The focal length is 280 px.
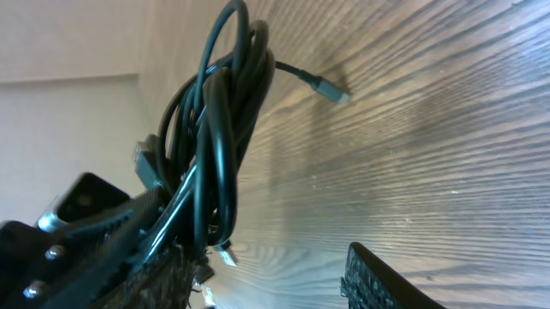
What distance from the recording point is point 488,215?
15.7cm

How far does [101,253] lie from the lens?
0.116 metres

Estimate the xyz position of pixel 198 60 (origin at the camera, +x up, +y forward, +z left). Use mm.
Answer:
(146, 439, 117)

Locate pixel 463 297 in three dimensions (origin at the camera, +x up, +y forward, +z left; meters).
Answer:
(-0.095, 0.182, -0.126)

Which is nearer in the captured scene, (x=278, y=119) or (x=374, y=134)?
(x=374, y=134)

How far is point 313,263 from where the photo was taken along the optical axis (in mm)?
321

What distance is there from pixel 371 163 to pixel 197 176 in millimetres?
158

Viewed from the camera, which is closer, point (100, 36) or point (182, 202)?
point (182, 202)

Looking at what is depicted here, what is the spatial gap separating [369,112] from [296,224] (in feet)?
0.565

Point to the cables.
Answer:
[216, 146]

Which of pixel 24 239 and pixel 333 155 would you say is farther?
pixel 333 155

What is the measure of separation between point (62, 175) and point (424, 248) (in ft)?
2.960

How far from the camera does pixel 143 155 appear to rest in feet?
0.502

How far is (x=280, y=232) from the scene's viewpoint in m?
0.367

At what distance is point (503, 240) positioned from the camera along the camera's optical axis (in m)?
0.154

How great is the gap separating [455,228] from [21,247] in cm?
24.2

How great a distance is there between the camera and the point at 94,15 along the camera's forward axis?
584mm

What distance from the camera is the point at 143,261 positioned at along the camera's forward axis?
0.114 meters
